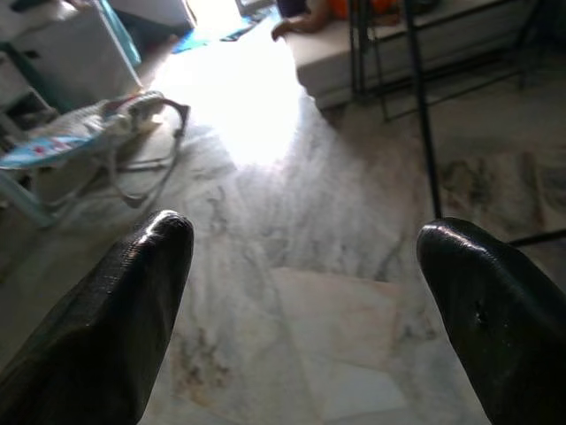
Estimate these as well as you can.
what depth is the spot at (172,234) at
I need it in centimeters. That's 8.6 cm.
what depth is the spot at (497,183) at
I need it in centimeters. That's 93.4 cm.
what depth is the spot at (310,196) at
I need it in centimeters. That's 110.9 cm.
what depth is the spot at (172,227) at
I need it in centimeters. That's 8.8 cm.
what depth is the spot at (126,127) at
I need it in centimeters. That's 125.8 cm.
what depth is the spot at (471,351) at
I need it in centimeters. That's 7.6 cm.
